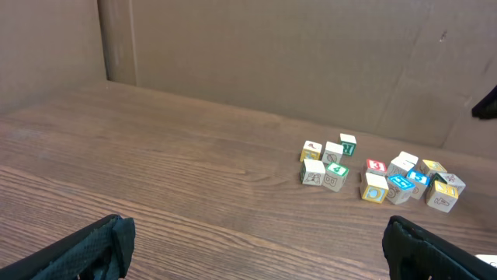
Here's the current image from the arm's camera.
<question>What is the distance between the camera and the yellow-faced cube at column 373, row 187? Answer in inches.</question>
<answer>14.7</answer>
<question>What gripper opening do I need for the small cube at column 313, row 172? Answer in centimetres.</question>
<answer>3.5</answer>
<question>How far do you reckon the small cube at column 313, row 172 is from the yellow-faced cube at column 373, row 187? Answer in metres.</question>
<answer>0.091</answer>
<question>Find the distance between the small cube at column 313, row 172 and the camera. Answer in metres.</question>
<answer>0.386</answer>
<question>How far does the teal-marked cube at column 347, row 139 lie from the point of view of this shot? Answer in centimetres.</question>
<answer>48.8</answer>
